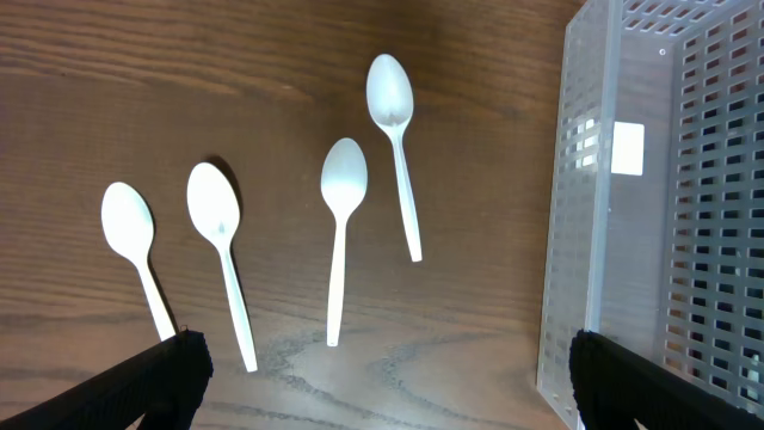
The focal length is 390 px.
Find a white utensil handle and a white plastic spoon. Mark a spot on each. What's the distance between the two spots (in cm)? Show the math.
White utensil handle: pixel (240, 315), depth ≈ 30.9 cm
White plastic spoon: pixel (343, 174), depth ≈ 31.5 cm
Difference in the image plane ≈ 14.0 cm
Depth difference = 31.5 - 30.9 = 0.6 cm
Straight-line distance = sqrt(difference in the image plane^2 + depth difference^2) = sqrt(14.0^2 + 0.6^2) = 14.0 cm
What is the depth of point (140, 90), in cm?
31.3
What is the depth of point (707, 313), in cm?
29.0
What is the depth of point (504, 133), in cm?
33.1
